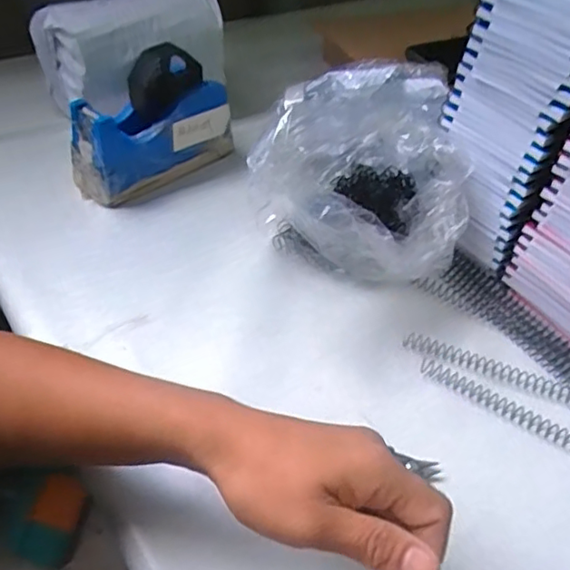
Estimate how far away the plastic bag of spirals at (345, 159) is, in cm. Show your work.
Endpoints: (248, 171), (470, 171)
Actual size: about 19.6 cm
Size in pixels = 470 - 248 = 222 px
Focal length: about 580 px
Distance from the camera = focal length * actual size / size in pixels = 580 * 19.6 / 222 = 51.2 cm
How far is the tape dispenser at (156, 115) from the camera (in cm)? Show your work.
Endpoints: (70, 159), (225, 86)
Actual size: about 16.6 cm
Size in pixels = sqrt((225 - 70)^2 + (159 - 86)^2) = 171 px
Distance from the camera = focal length * actual size / size in pixels = 580 * 16.6 / 171 = 56.3 cm
